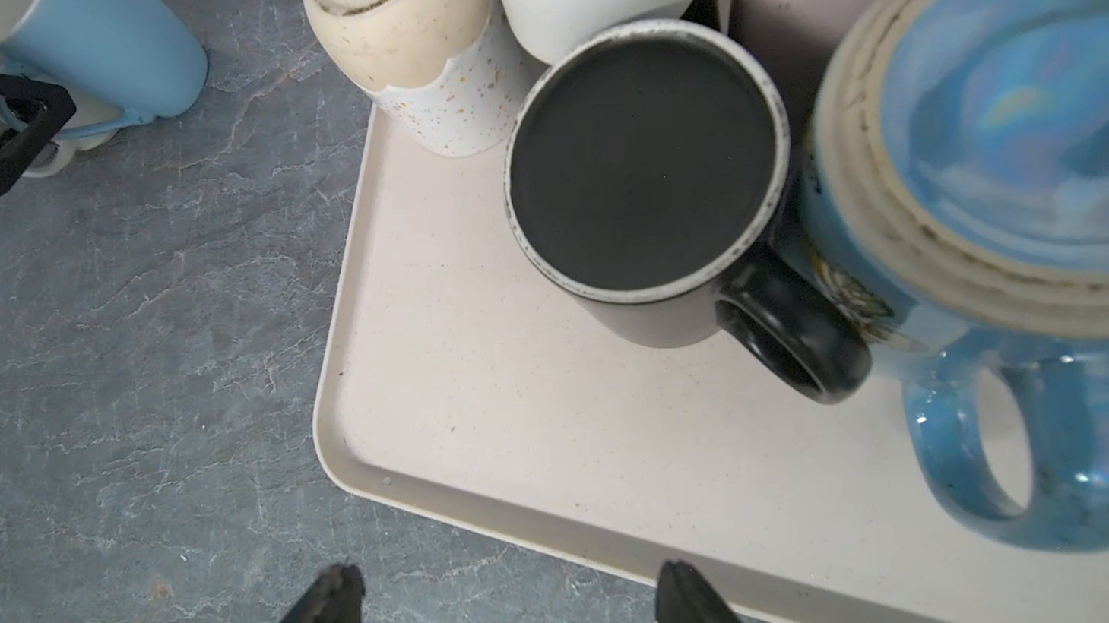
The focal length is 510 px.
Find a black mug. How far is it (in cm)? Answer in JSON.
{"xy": [645, 169], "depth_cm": 14.2}
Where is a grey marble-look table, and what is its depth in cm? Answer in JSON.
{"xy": [71, 358], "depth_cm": 37.7}
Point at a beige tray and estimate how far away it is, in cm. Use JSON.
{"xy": [505, 398], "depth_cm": 24.6}
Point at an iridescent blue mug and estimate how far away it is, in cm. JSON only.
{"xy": [1075, 105], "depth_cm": 9.3}
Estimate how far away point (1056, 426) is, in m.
0.104
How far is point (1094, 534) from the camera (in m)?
0.103
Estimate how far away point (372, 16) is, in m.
0.193
